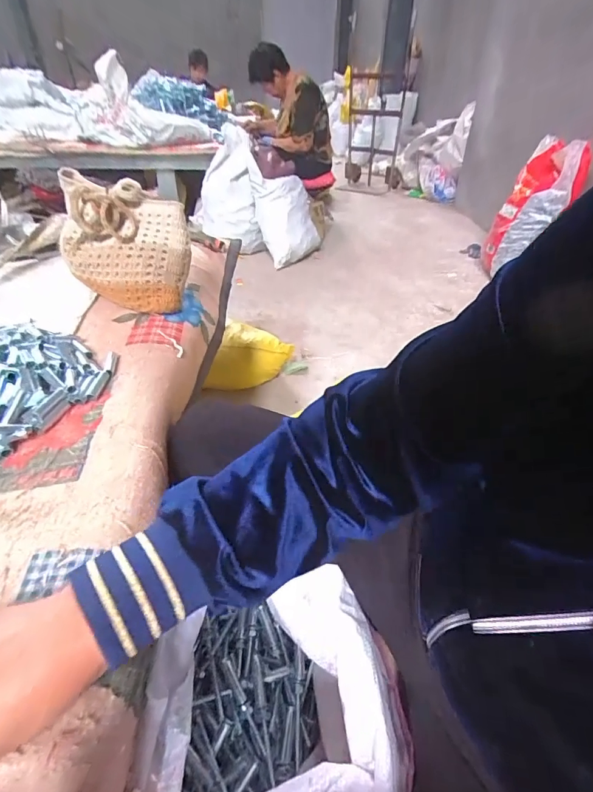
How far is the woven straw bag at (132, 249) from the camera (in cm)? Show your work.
Opposite edges: (128, 177), (128, 310)
Physical size ~ 20.0 cm
Apparent size = 310 - 177 = 133 px
Focal length ~ 410 px
Distance = focal length * physical size / apparent size = 410 * 20.0 / 133 = 61.7 cm
